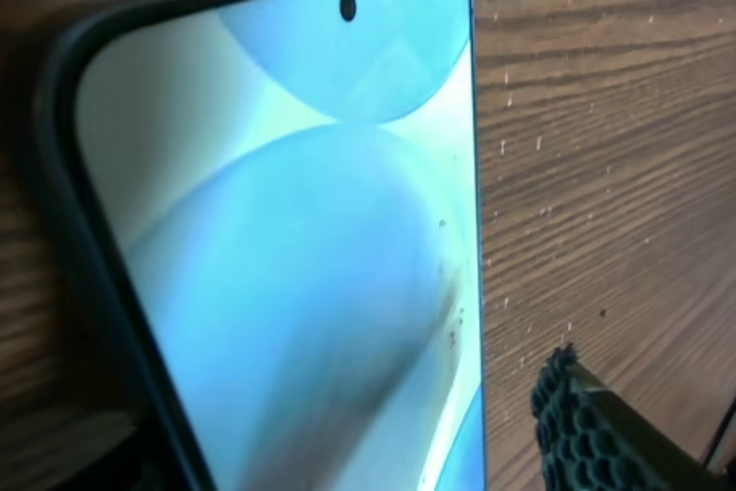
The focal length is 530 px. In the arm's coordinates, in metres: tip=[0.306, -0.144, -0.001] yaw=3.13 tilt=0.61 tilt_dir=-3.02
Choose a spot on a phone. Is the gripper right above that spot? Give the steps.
Phone: pixel (242, 125)
Spot straight below the gripper: (363, 379)
Offset right in the picture ≈ -0.019 m
Offset up in the picture ≈ 0.051 m
Picture right, in the arm's axes = (cos(yaw), sin(yaw)) = (cos(3.13), sin(3.13)) = (-1.000, 0.012)
Picture up, in the arm's axes = (-sin(yaw), cos(yaw)) = (-0.012, -1.000)
Move = offset right · picture right + offset up · picture up = -0.019 · (-1.000, 0.012) + 0.051 · (-0.012, -1.000) = (0.018, -0.051) m
Goal = tip + move = (0.306, -0.144) + (0.018, -0.051) = (0.324, -0.195) m
Length of the move = √(0.018² + (-0.051)²) = 0.054 m
Lined up (within 0.02 m)? 0.054 ≥ 0.02, so no
